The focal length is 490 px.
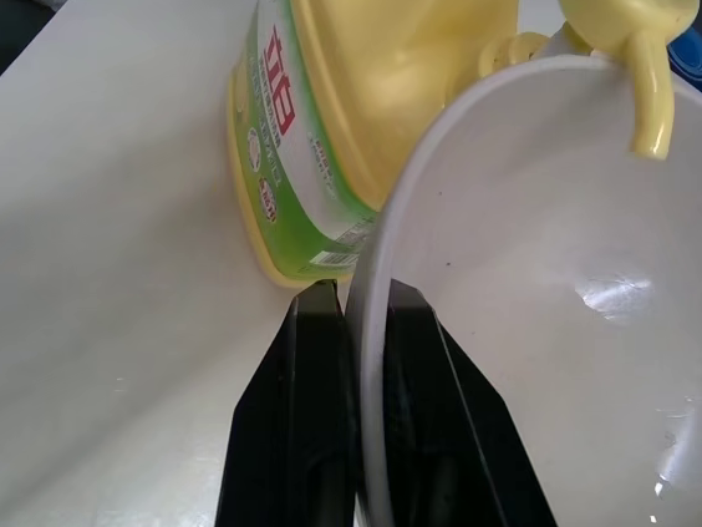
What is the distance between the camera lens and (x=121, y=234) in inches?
9.32

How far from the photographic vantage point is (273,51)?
0.607 ft

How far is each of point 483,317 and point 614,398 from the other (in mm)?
47

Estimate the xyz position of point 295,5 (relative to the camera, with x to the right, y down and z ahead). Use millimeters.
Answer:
(-18, -86, 159)

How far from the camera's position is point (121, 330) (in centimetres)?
22.6

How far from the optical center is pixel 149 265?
9.41 inches

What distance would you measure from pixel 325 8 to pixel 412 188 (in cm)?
9.9

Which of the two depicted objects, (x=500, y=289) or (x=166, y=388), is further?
(x=166, y=388)

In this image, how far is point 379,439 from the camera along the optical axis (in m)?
0.067

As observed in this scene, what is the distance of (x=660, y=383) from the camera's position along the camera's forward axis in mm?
146

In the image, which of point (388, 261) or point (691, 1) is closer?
point (388, 261)

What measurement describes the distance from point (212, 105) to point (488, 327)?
213mm

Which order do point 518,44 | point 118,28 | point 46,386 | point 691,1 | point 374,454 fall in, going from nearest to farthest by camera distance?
point 374,454
point 691,1
point 518,44
point 46,386
point 118,28

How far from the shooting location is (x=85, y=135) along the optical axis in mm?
243

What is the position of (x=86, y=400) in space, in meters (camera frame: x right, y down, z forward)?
(-0.116, 0.060, 0.211)

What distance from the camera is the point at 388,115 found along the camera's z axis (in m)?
0.147

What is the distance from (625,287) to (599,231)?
2.0cm

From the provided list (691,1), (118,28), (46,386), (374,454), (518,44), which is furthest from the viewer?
(118,28)

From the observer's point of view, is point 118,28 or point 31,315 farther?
point 118,28

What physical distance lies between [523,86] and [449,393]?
6.7 centimetres

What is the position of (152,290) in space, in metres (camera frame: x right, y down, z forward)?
(-0.097, 0.013, 0.237)

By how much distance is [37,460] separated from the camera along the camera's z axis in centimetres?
19.7
